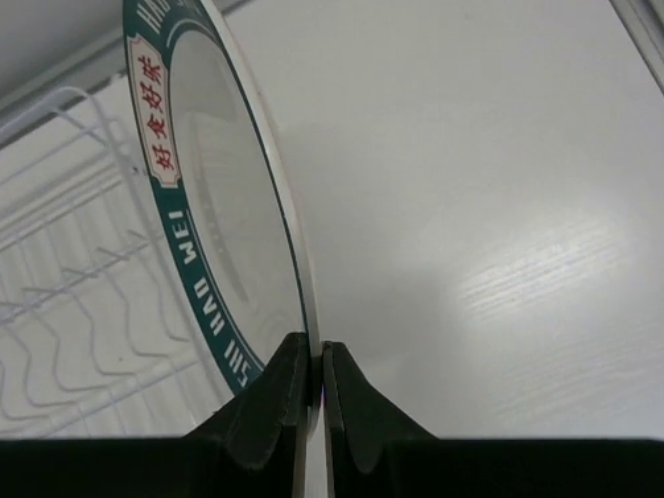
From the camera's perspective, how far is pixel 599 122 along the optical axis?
382 mm

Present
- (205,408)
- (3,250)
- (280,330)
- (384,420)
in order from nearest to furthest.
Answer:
(384,420)
(280,330)
(205,408)
(3,250)

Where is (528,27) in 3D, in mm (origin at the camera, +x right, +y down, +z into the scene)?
(148, -166, 399)

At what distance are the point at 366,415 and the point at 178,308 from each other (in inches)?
14.55

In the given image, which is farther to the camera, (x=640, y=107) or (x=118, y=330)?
(x=118, y=330)

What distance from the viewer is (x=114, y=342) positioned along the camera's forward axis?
44.0 centimetres

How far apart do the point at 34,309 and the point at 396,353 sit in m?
0.326

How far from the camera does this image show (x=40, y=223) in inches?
18.39

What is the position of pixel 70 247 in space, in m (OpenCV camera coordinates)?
(-0.234, -0.001, 0.459)

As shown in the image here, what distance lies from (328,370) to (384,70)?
13.71 inches

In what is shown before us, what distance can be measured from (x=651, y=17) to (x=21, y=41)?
506 mm

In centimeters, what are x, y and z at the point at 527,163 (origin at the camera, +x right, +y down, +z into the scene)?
(14.4, -6.3, 38.9)

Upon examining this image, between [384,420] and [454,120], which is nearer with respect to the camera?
[384,420]

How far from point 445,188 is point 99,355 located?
323 mm

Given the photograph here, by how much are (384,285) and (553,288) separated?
0.400 feet

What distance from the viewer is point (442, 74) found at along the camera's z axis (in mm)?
409

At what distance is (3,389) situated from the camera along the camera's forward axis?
18.03 inches

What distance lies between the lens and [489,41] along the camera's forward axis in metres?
0.404

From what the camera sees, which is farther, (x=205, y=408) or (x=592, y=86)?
(x=205, y=408)

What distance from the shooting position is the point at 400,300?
39.6cm

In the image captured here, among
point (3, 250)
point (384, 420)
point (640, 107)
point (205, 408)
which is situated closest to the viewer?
point (384, 420)

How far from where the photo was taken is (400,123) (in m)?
0.411

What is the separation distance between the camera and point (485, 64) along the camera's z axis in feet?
1.322
